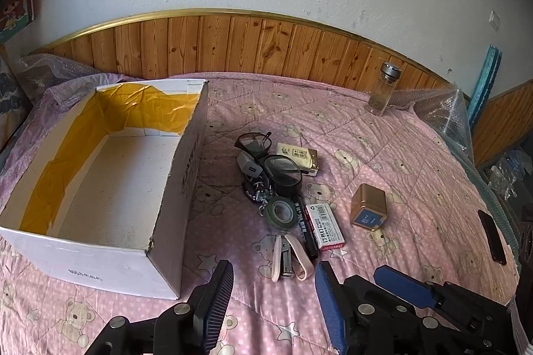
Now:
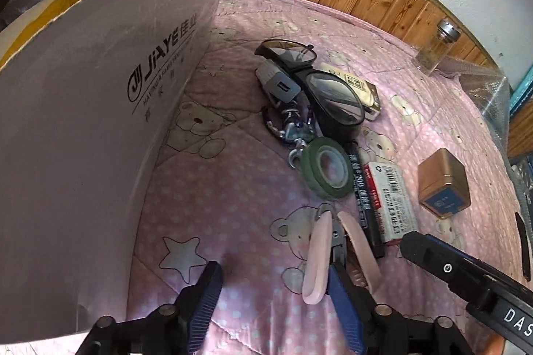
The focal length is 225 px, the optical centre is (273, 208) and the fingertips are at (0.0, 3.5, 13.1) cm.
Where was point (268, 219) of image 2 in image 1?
[250, 242]
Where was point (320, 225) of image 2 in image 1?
[276, 243]
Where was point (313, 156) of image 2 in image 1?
[270, 208]
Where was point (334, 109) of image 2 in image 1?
[281, 178]
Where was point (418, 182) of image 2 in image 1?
[350, 209]
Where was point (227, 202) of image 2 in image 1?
[228, 236]
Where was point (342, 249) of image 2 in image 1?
[288, 253]
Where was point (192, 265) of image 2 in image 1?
[213, 266]
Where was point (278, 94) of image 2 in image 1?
[250, 174]
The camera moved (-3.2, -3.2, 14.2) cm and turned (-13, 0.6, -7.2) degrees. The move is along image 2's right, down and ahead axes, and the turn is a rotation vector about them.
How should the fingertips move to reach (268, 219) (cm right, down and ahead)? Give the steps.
Same point in image 1: (250, 242)
Lens distortion: small
Corrected for the turn = (250, 242) rotated by (13, -0.6, 7.2) degrees = (247, 188)
Parallax in y = 188 − 219 = -31 px
Pixels from centre = 188 − 208 = -20 px
Depth = (focal length × move down − pixels from centre × move ahead) / parallax = (225 × (-3.2) − (-20) × 14.2) / (-31) = (-720 − (-284)) / (-31) = -436 / (-31) = 14.1 cm
Right of the camera = (x − centre x) × depth / focal length = (268 − 273) × 14.1 / 225 = -0.3 cm
Down from the camera = (y − centre y) × depth / focal length = (219 − 208) × 14.1 / 225 = 0.7 cm
From the fingertips = (right, down, depth) − fingertips = (-0.3, 0.7, 14.1) − (0.0, 3.5, 13.1) = (-0.3, -2.8, 1.0) cm
Between the fingers? no
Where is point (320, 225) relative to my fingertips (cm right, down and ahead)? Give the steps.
Same point in image 1: (276, 243)
Lens distortion: small
Corrected for the turn = (276, 243) rotated by (13, -0.6, 7.2) degrees = (272, 192)
Parallax in x = 272 − 320 = -48 px
Pixels from centre = 272 − 273 = -1 px
Depth = (focal length × move right − pixels from centre × move ahead) / parallax = (225 × (-3.2) − (-1) × 14.2) / (-48) = (-720 − (-14.2)) / (-48) = -705.8 / (-48) = 14.7 cm
Right of the camera = (x − centre x) × depth / focal length = (320 − 273) × 14.7 / 225 = 3.1 cm
Down from the camera = (y − centre y) × depth / focal length = (225 − 208) × 14.7 / 225 = 1.1 cm
From the fingertips = (right, down, depth) − fingertips = (3.1, 1.1, 14.7) − (0.0, 3.5, 13.1) = (3.1, -2.4, 1.6) cm
Between the fingers? no
